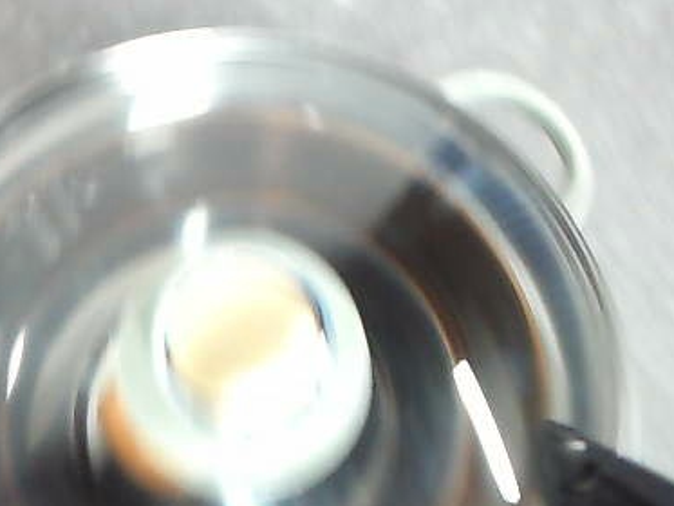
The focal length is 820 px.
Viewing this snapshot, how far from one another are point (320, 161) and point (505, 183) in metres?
0.07

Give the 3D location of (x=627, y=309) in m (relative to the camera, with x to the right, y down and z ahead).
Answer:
(0.145, 0.029, 0.428)

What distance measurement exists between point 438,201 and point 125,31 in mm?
231

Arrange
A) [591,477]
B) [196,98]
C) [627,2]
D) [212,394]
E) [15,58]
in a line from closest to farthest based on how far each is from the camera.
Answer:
[591,477] → [212,394] → [196,98] → [15,58] → [627,2]

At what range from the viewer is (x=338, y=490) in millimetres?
306

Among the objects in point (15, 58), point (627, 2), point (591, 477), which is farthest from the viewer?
point (627, 2)

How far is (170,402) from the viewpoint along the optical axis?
0.20 m

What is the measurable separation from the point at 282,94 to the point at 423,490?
15.1 centimetres

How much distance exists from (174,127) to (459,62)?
0.712 feet

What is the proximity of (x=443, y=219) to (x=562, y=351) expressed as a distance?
60 millimetres

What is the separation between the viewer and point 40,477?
28.2 centimetres

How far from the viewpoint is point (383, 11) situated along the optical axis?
0.46m

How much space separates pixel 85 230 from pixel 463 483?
163mm

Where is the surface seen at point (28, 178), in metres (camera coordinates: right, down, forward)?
(-0.106, -0.026, 0.277)

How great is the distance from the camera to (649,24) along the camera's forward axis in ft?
1.56

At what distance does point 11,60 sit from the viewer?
16.83 inches

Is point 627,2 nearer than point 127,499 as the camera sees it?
No

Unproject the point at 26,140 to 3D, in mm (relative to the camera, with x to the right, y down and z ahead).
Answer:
(-105, -38, 271)

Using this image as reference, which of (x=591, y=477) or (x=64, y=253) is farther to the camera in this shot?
(x=64, y=253)

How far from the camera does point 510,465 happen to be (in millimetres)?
284

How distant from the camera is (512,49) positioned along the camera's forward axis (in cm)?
46.3

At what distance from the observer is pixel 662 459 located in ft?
1.34

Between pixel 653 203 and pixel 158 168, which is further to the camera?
pixel 653 203
